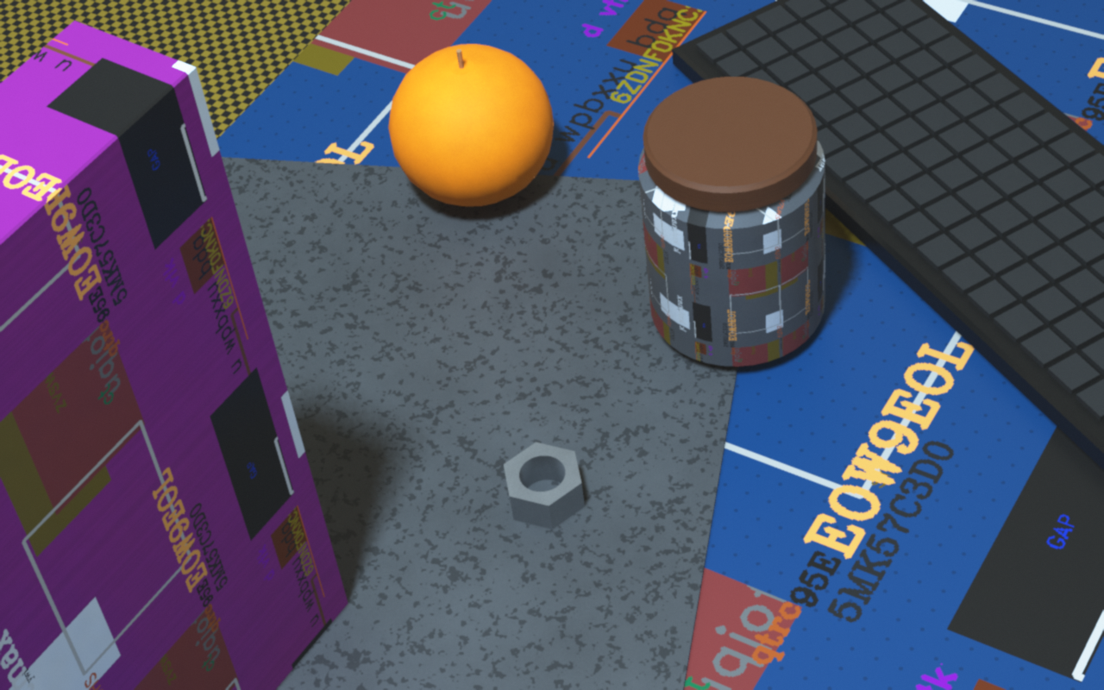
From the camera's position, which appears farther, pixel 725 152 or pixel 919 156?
pixel 919 156

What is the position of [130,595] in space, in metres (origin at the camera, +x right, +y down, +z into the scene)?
(-0.153, 0.091, 0.762)

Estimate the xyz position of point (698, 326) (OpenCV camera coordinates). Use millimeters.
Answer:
(67, -8, 955)

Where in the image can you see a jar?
(733, 220)

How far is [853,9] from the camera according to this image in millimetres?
1122

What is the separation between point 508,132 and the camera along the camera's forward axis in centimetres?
101.7

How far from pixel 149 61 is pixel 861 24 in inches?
20.56

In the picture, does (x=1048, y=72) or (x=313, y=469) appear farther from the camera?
(x=1048, y=72)

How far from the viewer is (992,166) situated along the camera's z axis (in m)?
1.03

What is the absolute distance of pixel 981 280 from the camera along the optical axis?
3.209 ft

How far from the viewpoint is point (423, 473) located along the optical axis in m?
0.95

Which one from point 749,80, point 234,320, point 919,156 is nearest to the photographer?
point 234,320

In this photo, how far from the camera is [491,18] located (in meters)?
1.17

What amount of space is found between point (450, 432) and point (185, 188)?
11.34 inches

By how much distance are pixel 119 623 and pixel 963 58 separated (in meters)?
0.55

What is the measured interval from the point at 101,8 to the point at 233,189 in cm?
144.4

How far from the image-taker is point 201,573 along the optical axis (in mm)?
797

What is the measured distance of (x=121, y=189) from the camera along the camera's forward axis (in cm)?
67.6
